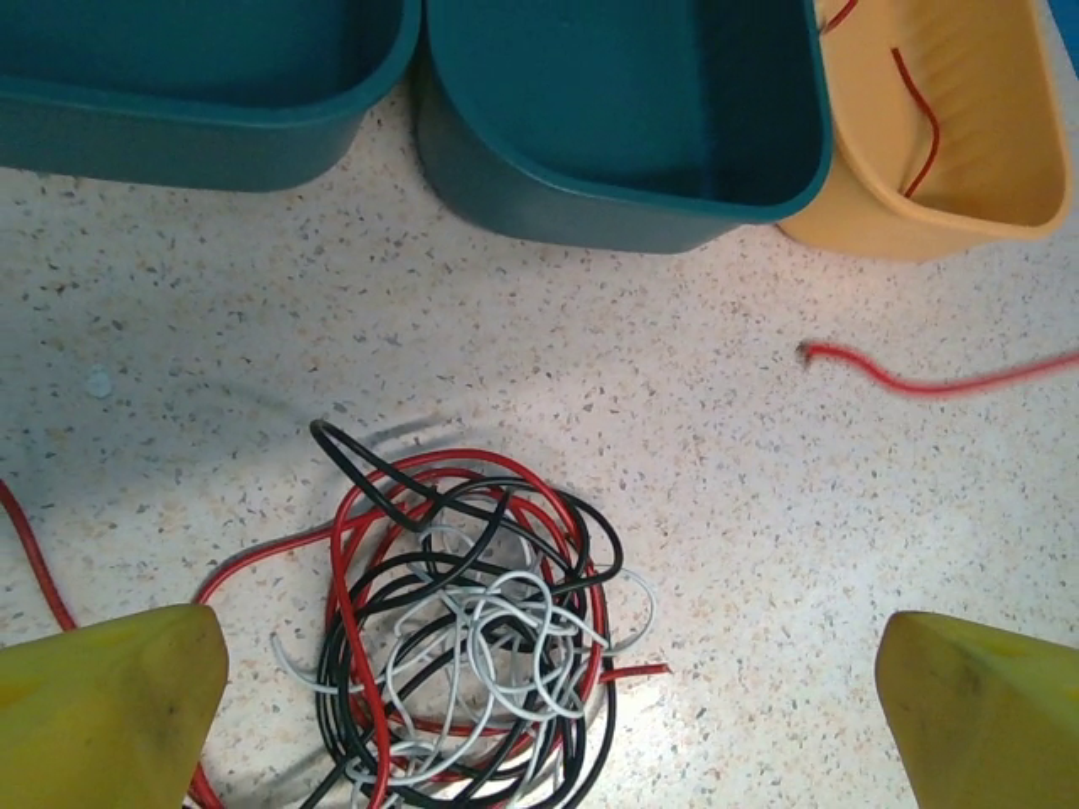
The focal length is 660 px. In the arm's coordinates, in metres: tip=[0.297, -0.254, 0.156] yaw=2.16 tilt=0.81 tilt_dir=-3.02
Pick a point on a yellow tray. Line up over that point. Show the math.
Yellow tray: at (998, 181)
Where the gripper would land: (380, 598)
Offset right in the image ~ 0.312 m
Offset up in the image ~ 0.211 m
Image right, in the arm's axes = (cos(yaw), sin(yaw)) = (cos(2.16), sin(2.16)) = (-0.556, 0.831)
Image up, in the arm's axes = (-sin(yaw), cos(yaw)) = (-0.831, -0.556)
Move = offset right * image right + offset up * image up = 0.312 * (-0.556, 0.831) + 0.211 * (-0.831, -0.556) = (-0.349, 0.142) m
Target = tip + move = (0.297, -0.254) + (-0.349, 0.142) = (-0.052, -0.112) m
Distance to move = sqrt((-0.349)**2 + 0.142**2) = 0.377 m
Already lined up (within 0.02 m)? 0.377 >= 0.02, so no
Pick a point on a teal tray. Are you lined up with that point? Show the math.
Teal tray: at (616, 125)
Where the gripper would land: (380, 598)
Offset right in the image ~ 0.095 m
Offset up in the image ~ 0.203 m
Image right, in the arm's axes = (cos(yaw), sin(yaw)) = (cos(2.16), sin(2.16)) = (-0.556, 0.831)
Image up, in the arm's axes = (-sin(yaw), cos(yaw)) = (-0.831, -0.556)
Move = offset right * image right + offset up * image up = 0.095 * (-0.556, 0.831) + 0.203 * (-0.831, -0.556) = (-0.222, -0.034) m
Target = tip + move = (0.297, -0.254) + (-0.222, -0.034) = (0.075, -0.288) m
Distance to move = sqrt((-0.222)**2 + (-0.034)**2) = 0.225 m
Lined up (within 0.02 m)? 0.225 >= 0.02, so no
